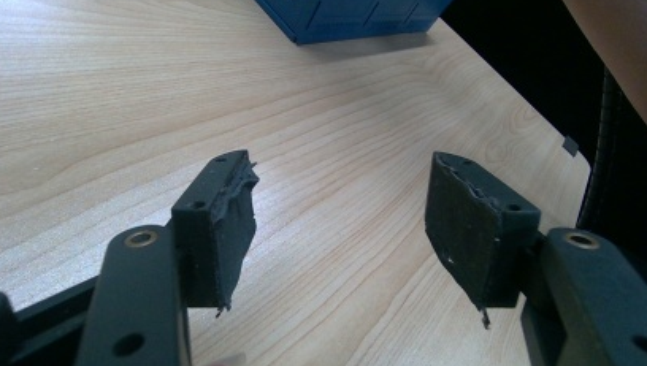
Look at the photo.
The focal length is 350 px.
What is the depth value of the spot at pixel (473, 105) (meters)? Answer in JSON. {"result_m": 0.390}
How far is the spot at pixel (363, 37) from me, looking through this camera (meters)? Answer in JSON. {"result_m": 0.353}
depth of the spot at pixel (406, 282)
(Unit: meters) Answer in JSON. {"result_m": 0.196}
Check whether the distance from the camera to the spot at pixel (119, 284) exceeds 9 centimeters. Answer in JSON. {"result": false}
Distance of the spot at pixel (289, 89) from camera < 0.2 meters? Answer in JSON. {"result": false}
